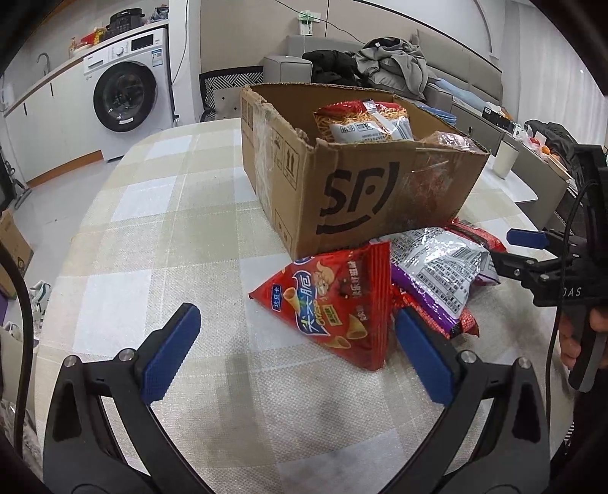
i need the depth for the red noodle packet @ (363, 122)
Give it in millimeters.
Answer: 197 millimeters
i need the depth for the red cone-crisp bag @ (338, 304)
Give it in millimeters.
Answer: 149 millimeters
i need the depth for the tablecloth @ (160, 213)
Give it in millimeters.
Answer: 280 millimeters
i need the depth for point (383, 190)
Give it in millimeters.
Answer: 187 millimeters
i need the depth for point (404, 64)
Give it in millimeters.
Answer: 1702 millimeters
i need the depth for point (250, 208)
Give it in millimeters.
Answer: 296 millimeters
